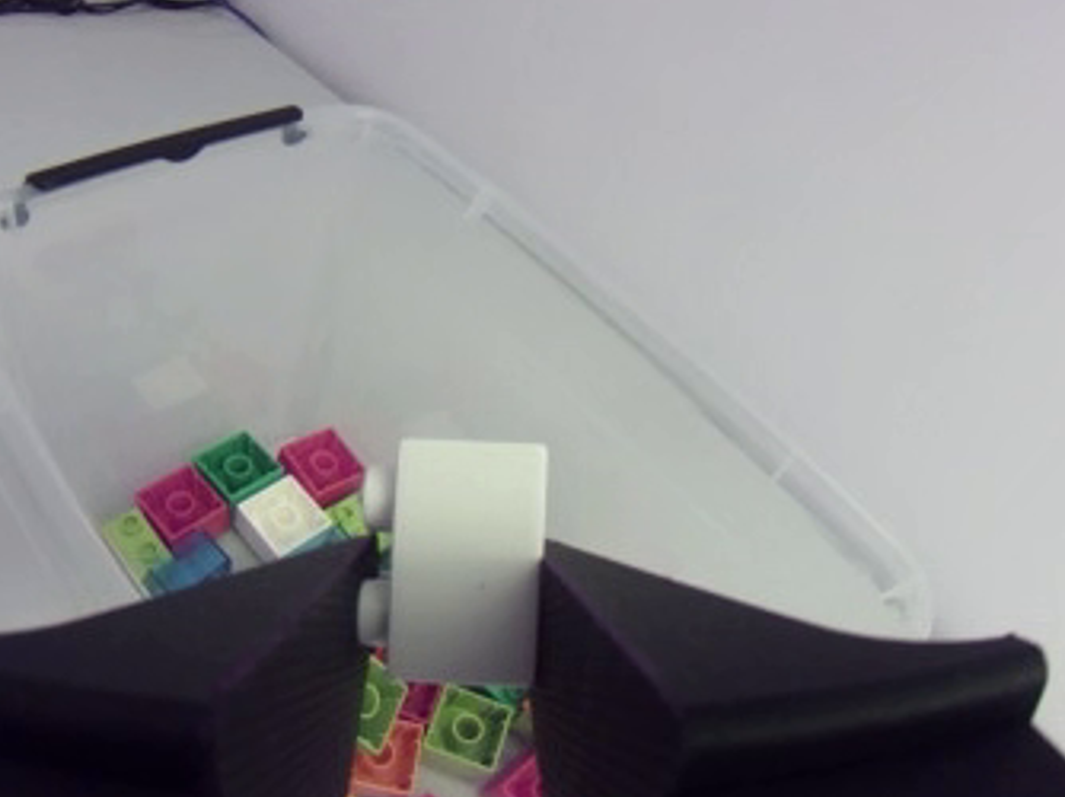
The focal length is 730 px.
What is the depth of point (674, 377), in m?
0.229
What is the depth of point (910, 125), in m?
0.337
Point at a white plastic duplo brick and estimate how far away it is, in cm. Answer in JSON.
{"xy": [460, 533], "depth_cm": 8.8}
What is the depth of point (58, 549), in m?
0.131
